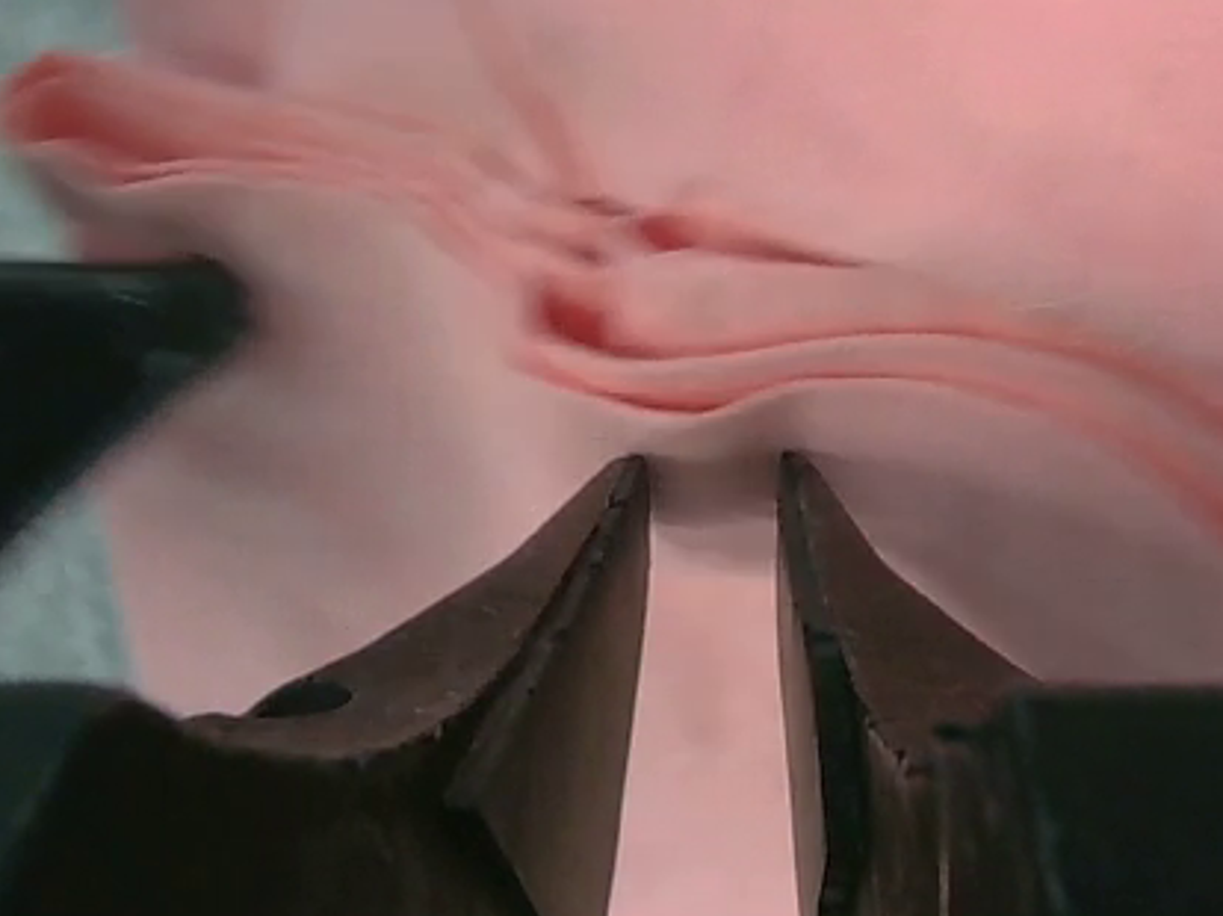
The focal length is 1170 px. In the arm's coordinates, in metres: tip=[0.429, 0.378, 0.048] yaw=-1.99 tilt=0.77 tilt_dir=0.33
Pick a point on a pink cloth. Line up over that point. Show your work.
Pink cloth: pixel (1070, 87)
Going straight down, the gripper lands at: (733, 467)
Offset right in the picture ≈ 0.039 m
Offset up in the picture ≈ 0.052 m
Picture right, in the arm's axes = (cos(yaw), sin(yaw)) = (cos(-1.99), sin(-1.99)) = (-0.407, -0.913)
Picture up, in the arm's axes = (-sin(yaw), cos(yaw)) = (0.913, -0.407)
Move = offset right × picture right + offset up × picture up = 0.039 × (-0.407, -0.913) + 0.052 × (0.913, -0.407) = (0.032, -0.057) m
Goal = tip + move = (0.429, 0.378) + (0.032, -0.057) = (0.461, 0.321) m
Distance to move = √(0.032² + (-0.057)²) = 0.065 m
Lined up to begin with (within 0.02 m)? 0.065 ≥ 0.02, so no
